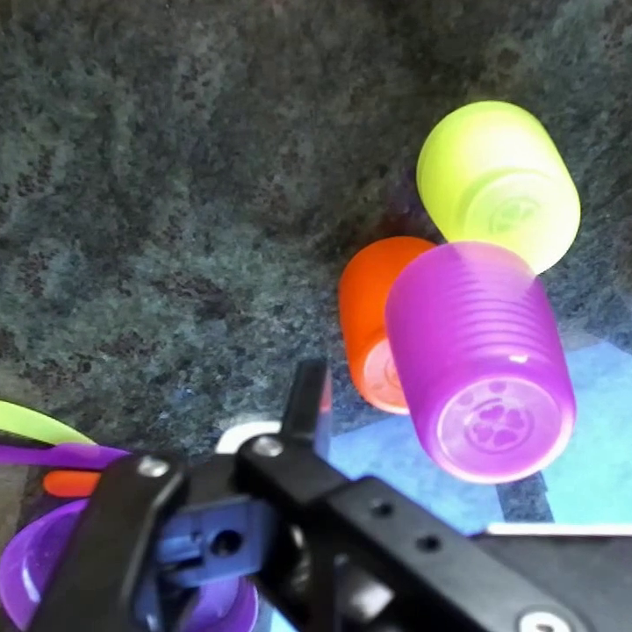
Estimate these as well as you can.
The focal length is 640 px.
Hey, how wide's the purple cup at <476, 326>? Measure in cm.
About 6.1 centimetres.
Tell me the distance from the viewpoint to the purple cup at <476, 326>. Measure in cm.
About 23.1 centimetres.
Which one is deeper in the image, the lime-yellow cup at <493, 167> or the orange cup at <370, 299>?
The orange cup.
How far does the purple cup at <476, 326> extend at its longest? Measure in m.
About 0.101 metres.
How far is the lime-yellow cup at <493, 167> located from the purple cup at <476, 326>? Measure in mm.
About 83 millimetres.
